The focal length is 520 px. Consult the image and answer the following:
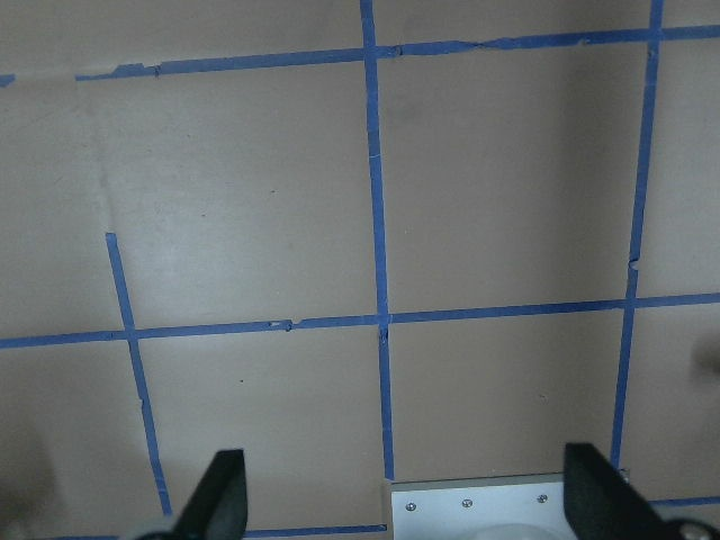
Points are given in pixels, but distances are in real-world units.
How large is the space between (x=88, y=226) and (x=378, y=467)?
14.75 inches

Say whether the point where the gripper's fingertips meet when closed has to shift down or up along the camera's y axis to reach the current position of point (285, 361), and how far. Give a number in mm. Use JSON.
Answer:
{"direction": "down", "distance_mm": 33}

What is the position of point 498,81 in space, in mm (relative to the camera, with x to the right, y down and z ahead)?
(116, -160, 443)

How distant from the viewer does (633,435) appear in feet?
1.796

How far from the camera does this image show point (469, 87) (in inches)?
17.50

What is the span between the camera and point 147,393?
52.9 centimetres

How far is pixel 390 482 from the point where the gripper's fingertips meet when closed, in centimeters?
43.8

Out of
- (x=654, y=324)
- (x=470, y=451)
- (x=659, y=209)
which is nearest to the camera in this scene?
(x=659, y=209)

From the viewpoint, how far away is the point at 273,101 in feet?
1.467

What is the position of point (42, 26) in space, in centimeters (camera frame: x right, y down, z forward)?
(-26.4, -20.1, 42.8)

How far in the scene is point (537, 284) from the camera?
0.497m

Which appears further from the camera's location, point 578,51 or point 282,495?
point 282,495

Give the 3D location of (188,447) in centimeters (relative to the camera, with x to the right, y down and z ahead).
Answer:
(-18.2, 18.6, 54.9)

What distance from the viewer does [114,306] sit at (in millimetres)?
502

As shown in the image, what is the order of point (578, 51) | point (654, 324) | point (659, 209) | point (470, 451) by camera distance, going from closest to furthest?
point (578, 51)
point (659, 209)
point (654, 324)
point (470, 451)

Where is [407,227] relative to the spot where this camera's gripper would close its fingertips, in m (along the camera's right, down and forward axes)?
(0.030, -0.096, 0.320)

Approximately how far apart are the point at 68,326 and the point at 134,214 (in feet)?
0.446

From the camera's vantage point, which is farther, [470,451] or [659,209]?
[470,451]

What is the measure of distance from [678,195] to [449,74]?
0.236 meters

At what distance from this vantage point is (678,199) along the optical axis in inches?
18.64

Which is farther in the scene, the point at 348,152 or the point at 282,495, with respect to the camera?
the point at 282,495

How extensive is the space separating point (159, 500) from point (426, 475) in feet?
0.958

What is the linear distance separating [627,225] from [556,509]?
31.0 cm

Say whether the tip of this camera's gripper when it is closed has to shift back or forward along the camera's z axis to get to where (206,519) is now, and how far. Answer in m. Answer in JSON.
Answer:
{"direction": "back", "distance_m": 0.048}

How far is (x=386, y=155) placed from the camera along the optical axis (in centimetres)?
46.1

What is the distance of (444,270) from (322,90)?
195 mm

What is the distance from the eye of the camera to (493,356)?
51.9 cm
